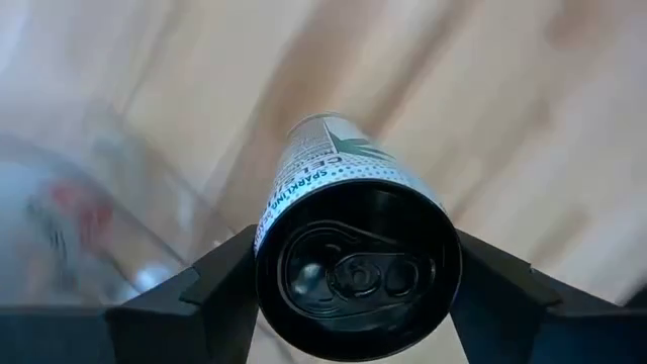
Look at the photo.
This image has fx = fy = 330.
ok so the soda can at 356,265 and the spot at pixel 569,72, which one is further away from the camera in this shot spot at pixel 569,72
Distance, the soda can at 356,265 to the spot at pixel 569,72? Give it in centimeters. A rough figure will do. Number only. 26
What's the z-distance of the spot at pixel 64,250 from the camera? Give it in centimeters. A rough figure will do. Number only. 24
